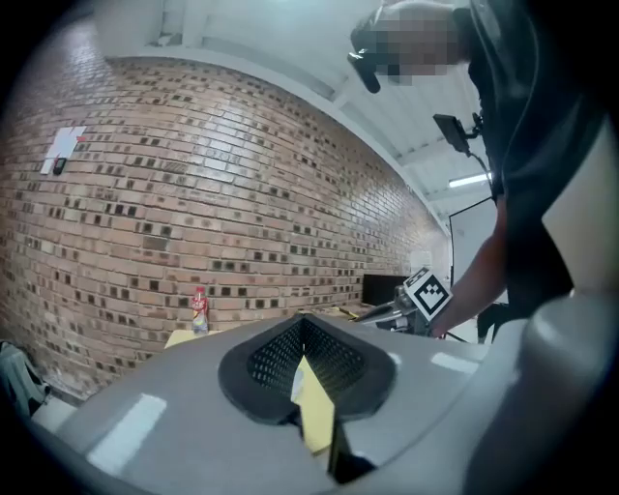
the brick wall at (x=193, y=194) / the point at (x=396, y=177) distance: 227 cm.
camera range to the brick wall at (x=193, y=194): 53 cm.
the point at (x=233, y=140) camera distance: 62 cm.
